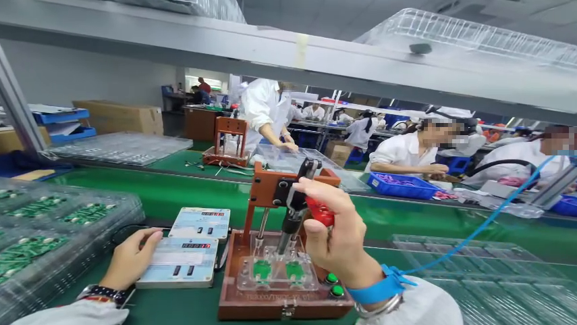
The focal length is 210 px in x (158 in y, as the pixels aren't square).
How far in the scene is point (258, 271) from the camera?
298 millimetres

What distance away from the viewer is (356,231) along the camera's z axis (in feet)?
0.575

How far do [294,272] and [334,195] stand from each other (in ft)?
0.787

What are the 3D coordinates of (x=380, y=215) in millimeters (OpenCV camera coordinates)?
(644, 495, 1463)

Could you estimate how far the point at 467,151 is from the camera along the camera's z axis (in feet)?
17.802

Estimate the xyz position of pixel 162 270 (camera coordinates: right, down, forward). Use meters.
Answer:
(-0.213, 0.241, 0.310)

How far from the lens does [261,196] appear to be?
0.976 ft

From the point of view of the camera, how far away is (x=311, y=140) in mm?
5544

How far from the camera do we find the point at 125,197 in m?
0.435

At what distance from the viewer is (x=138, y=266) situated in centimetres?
28.6

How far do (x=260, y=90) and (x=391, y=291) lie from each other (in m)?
1.337

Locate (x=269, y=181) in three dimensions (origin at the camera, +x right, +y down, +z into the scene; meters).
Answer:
(-0.027, 0.037, 0.289)

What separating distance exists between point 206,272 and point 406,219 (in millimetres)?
1452

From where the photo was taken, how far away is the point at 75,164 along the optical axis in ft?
2.482

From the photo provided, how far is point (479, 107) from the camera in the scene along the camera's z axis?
2.138 feet

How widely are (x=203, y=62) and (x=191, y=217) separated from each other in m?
0.450
